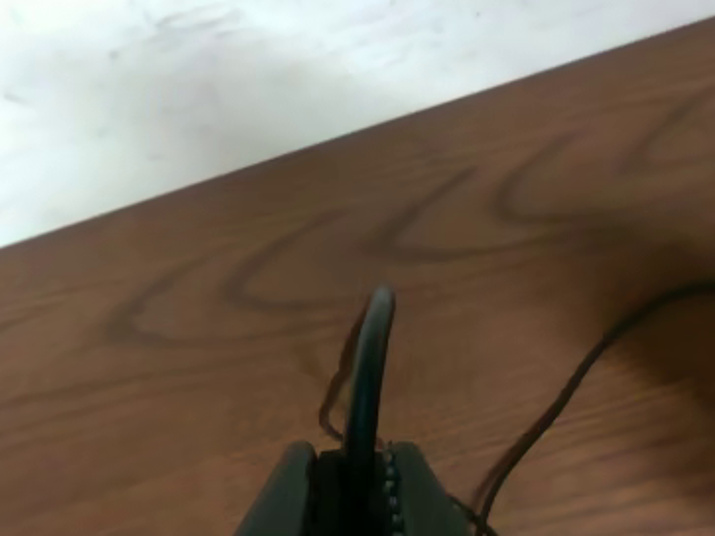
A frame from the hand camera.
Camera distance of the spot at pixel (582, 83) (millimetres)? Roughly is fine. approx. 510 mm
Looking at this photo, what's the depth of the spot at pixel (129, 253) (millimetres)? Roughly is fine. approx. 483 mm
Please identify which of the spot at pixel (101, 2) and the spot at pixel (67, 389) is nearest the camera. the spot at pixel (101, 2)
Depth reading at the spot at pixel (335, 178) (millimetres)? Roughly is fine. approx. 493 mm
How far away from the viewer does the spot at pixel (448, 487) sit (millimetres)? Roughly is fine. approx. 390 mm
